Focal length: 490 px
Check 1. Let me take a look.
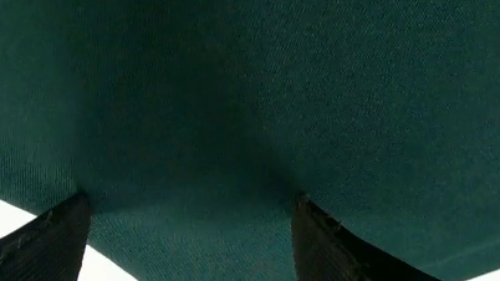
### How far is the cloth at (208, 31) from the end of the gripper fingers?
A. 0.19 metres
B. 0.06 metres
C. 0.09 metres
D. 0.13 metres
B. 0.06 metres

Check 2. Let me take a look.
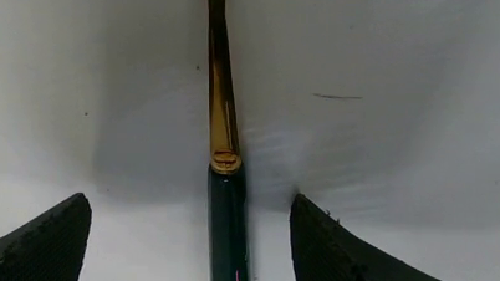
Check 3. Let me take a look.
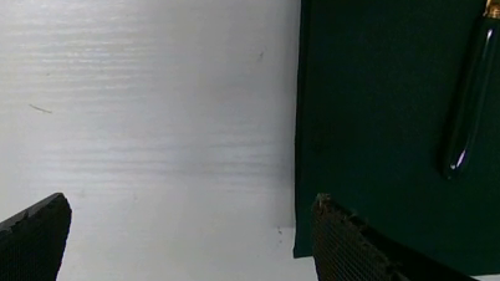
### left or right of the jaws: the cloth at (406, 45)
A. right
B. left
A. right

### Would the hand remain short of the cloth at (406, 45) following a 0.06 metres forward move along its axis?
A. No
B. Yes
B. Yes

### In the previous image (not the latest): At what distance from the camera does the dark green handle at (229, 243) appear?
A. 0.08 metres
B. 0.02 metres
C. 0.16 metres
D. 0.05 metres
C. 0.16 metres

